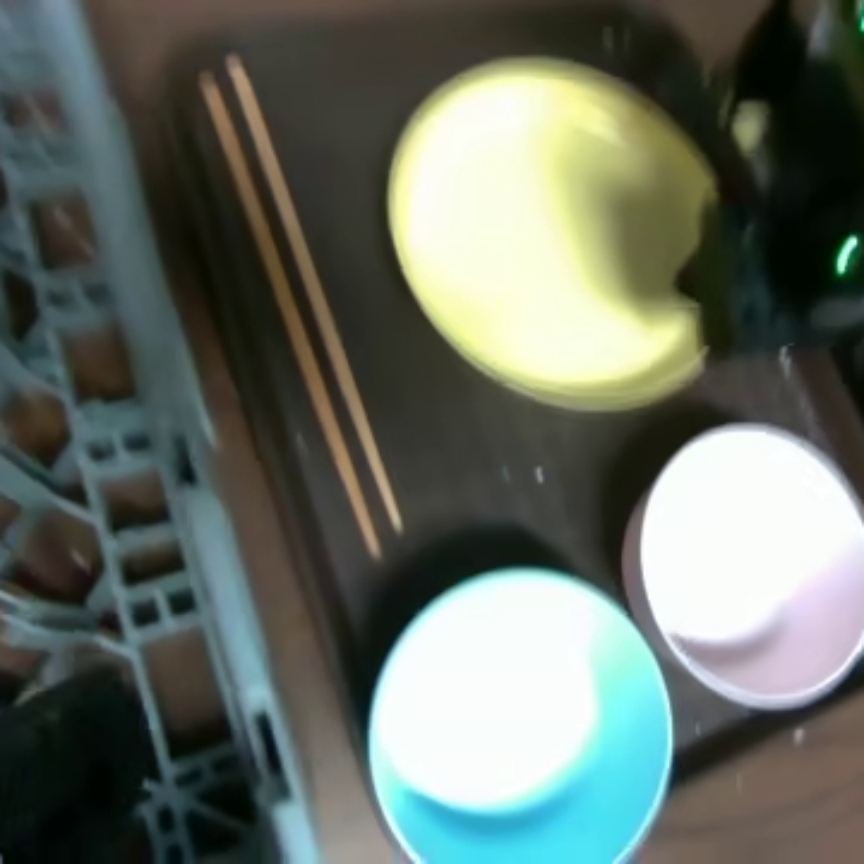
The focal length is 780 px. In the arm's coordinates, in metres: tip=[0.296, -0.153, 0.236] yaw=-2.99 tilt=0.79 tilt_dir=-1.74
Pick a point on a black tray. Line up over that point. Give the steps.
Black tray: at (522, 476)
Where the gripper would land: (321, 672)
Gap right in the picture ~ 0.086 m
Gap up in the picture ~ 0.088 m
Picture right, in the arm's axes = (cos(yaw), sin(yaw)) = (cos(-2.99), sin(-2.99)) = (-0.989, -0.151)
Picture up, in the arm's axes = (-sin(yaw), cos(yaw)) = (0.151, -0.989)
Move = gap right * picture right + gap up * picture up = 0.086 * (-0.989, -0.151) + 0.088 * (0.151, -0.989) = (-0.072, -0.100) m
Target = tip + move = (0.296, -0.153) + (-0.072, -0.100) = (0.224, -0.253) m
Length of the move = sqrt((-0.072)**2 + (-0.100)**2) = 0.123 m
Lined up to begin with (within 0.02 m)? 0.123 >= 0.02, so no
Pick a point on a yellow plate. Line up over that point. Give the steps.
Yellow plate: at (553, 181)
Where the gripper would land: (321, 672)
Gap right in the picture ~ 0.103 m
Gap up in the picture ~ 0.249 m
Picture right, in the arm's axes = (cos(yaw), sin(yaw)) = (cos(-2.99), sin(-2.99)) = (-0.989, -0.151)
Picture up, in the arm's axes = (-sin(yaw), cos(yaw)) = (0.151, -0.989)
Move = gap right * picture right + gap up * picture up = 0.103 * (-0.989, -0.151) + 0.249 * (0.151, -0.989) = (-0.064, -0.262) m
Target = tip + move = (0.296, -0.153) + (-0.064, -0.262) = (0.232, -0.415) m
Length of the move = sqrt((-0.064)**2 + (-0.262)**2) = 0.270 m
Lined up to begin with (within 0.02 m)? 0.270 >= 0.02, so no
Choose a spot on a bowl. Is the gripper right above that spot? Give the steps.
Bowl: at (750, 548)
Where the gripper would land: (321, 672)
Gap right in the picture ~ 0.202 m
Gap up in the picture ~ 0.059 m
Picture right, in the arm's axes = (cos(yaw), sin(yaw)) = (cos(-2.99), sin(-2.99)) = (-0.989, -0.151)
Picture up, in the arm's axes = (-sin(yaw), cos(yaw)) = (0.151, -0.989)
Move = gap right * picture right + gap up * picture up = 0.202 * (-0.989, -0.151) + 0.059 * (0.151, -0.989) = (-0.191, -0.089) m
Target = tip + move = (0.296, -0.153) + (-0.191, -0.089) = (0.105, -0.242) m
Length of the move = sqrt((-0.191)**2 + (-0.089)**2) = 0.211 m
Lined up (within 0.02 m)? 0.211 >= 0.02, so no
